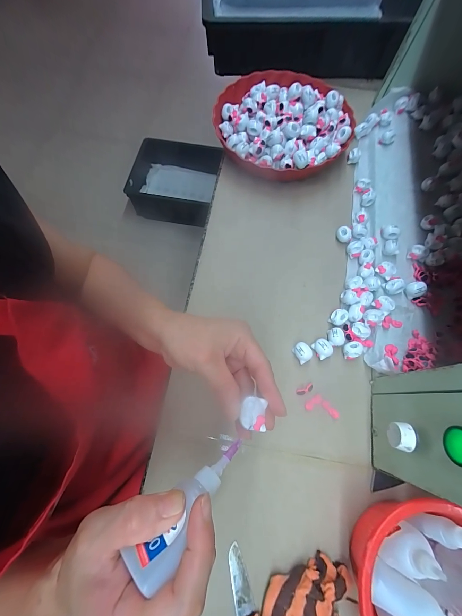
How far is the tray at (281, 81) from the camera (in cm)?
44.3
